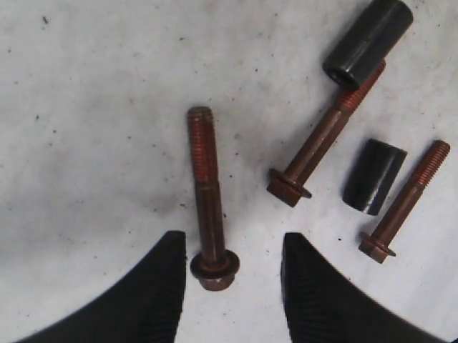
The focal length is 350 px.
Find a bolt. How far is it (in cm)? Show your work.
Location: (207, 193)
Endpoints: (211, 111), (216, 290)
Apparent size = sqrt((216 - 211)^2 + (290 - 111)^2) = 179 px
True size: about 7.0 cm
Distance from the camera = focal length * true size / apparent size = 350 * 7.0 / 179 = 13.7 cm
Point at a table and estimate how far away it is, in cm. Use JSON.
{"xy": [86, 106], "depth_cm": 10.9}
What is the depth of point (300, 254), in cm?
9.9
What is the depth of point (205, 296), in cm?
15.9
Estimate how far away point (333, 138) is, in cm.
14.7
